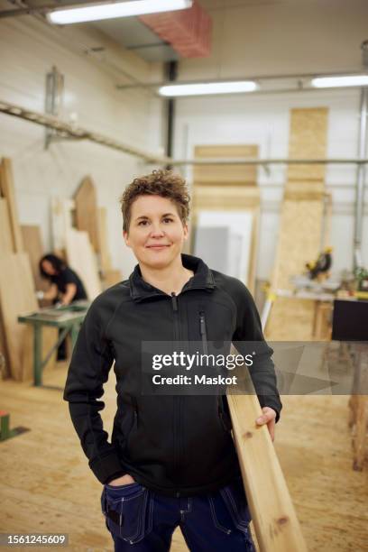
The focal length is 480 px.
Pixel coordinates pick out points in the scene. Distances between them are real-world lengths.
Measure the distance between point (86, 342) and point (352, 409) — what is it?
3.07 m

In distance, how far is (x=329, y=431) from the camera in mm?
3646

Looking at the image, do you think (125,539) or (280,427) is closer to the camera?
(125,539)

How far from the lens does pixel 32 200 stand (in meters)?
5.61

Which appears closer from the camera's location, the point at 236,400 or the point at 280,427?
the point at 236,400

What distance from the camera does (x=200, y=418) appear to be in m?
1.24

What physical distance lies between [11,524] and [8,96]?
4346 mm

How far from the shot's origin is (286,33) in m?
7.43

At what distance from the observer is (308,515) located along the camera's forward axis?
8.25 ft

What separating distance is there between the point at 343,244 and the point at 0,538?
255 inches

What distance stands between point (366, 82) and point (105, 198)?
3.83 m

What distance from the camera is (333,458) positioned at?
10.5 feet

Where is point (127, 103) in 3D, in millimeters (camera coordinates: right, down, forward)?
(-899, -2755, 7656)

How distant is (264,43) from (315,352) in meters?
7.35

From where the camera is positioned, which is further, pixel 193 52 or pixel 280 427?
pixel 193 52

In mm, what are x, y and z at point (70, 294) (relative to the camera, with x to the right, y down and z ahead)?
(-1237, 202, 5246)

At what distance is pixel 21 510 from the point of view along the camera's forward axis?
2.49m

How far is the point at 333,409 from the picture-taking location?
4.14 m

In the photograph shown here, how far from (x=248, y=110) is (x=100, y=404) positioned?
289 inches

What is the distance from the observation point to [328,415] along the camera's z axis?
3.99 m

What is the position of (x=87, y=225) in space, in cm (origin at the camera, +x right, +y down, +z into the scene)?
(-132, -68, 654)

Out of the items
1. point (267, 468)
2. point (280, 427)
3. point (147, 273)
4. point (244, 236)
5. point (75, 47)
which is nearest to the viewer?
point (267, 468)

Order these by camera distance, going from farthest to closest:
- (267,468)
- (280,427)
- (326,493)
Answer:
(280,427) > (326,493) > (267,468)
